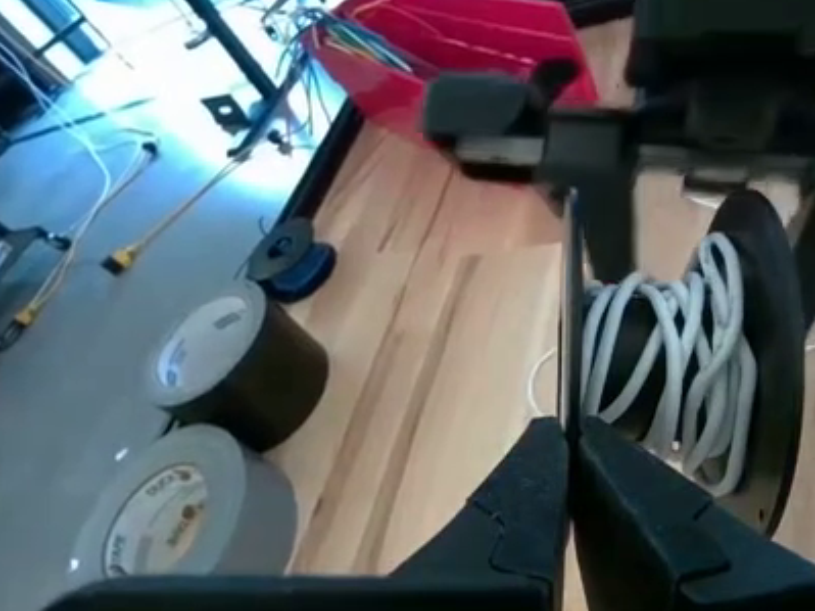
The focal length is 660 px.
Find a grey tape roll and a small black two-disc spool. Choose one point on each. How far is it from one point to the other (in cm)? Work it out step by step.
Grey tape roll: pixel (168, 540), depth ~ 44.2 cm
Small black two-disc spool: pixel (748, 221), depth ~ 13.6 cm
Difference across the image ~ 31.4 cm
Depth difference = 44.2 - 13.6 = 30.6 cm
Distance = sqrt(difference across the image**2 + depth difference**2) = sqrt(31.4**2 + 30.6**2) = 43.8 cm
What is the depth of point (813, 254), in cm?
18.8
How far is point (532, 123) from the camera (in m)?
0.20
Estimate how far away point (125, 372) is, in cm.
220.8
